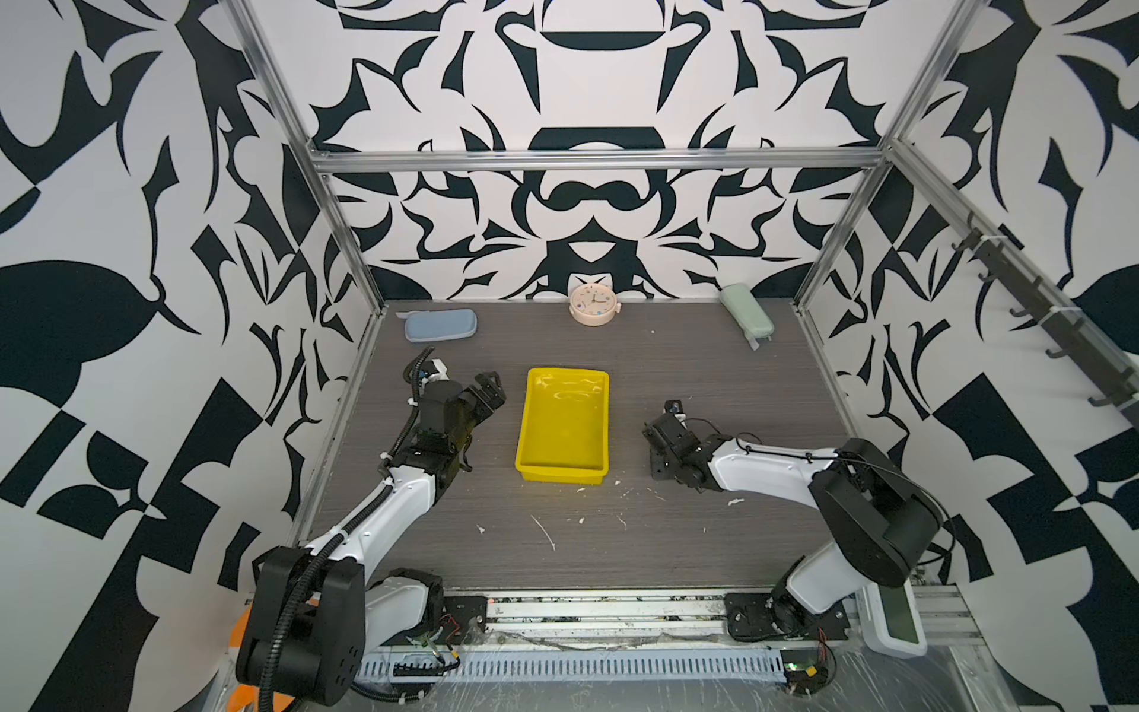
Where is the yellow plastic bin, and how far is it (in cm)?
(562, 431), 97.8 cm
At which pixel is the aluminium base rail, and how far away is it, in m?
(682, 621), 0.763 m
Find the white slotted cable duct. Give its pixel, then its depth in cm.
(555, 664), 71.8 cm
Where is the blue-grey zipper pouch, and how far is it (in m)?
(419, 326), 1.152 m
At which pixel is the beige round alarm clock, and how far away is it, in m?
(592, 305), 1.199 m
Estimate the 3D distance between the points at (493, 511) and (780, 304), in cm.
93.7
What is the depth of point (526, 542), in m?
0.845
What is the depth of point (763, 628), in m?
0.737
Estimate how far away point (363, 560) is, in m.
0.451
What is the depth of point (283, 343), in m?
0.882
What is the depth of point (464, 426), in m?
0.737
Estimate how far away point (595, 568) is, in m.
0.813
